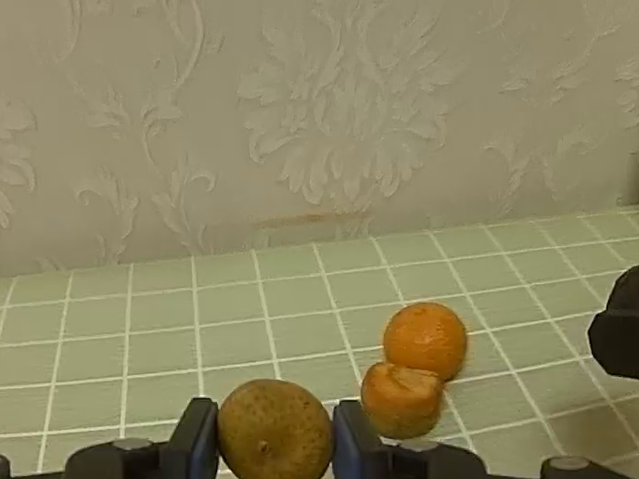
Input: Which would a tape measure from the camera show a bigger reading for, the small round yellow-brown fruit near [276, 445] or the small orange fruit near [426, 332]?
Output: the small orange fruit
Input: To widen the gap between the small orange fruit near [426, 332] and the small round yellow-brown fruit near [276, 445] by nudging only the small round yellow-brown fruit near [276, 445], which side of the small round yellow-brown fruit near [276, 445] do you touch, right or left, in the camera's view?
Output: right
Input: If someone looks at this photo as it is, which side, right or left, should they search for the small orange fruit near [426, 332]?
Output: right
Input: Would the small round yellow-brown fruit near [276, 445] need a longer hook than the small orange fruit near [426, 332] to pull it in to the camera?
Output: no
